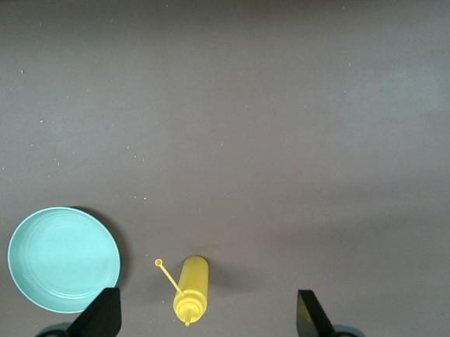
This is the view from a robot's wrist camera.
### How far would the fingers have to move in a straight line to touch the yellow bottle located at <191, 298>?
267 mm.

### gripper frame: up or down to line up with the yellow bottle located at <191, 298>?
Down.

